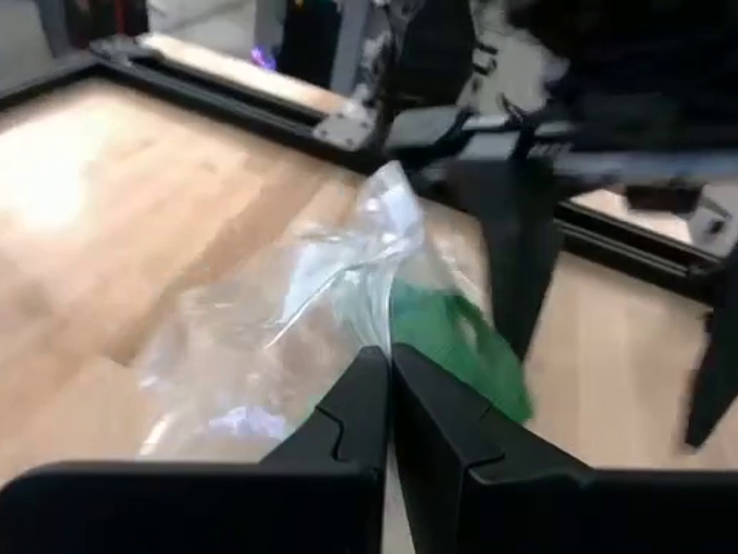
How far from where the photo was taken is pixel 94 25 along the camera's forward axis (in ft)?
7.158

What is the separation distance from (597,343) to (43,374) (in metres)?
0.415

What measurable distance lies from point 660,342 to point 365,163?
0.330 meters

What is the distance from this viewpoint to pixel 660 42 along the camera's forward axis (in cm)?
15.2

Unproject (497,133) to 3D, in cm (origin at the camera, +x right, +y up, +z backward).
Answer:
(4.7, 5.3, -18.9)

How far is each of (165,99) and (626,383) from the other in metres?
0.556

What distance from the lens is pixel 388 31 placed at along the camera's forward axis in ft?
1.528

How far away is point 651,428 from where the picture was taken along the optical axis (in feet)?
1.231

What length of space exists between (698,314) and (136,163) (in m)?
0.566

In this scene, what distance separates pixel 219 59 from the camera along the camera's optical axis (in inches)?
26.88

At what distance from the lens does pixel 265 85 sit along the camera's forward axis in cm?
64.6

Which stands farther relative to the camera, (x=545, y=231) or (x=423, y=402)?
(x=545, y=231)

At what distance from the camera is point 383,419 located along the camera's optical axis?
71 mm

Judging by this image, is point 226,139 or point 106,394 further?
point 226,139

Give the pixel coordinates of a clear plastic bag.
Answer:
(286, 314)

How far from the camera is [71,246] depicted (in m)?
0.365

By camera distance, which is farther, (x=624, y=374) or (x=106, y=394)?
(x=624, y=374)

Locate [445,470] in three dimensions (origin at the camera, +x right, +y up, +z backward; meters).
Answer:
(0.010, -0.026, -0.067)
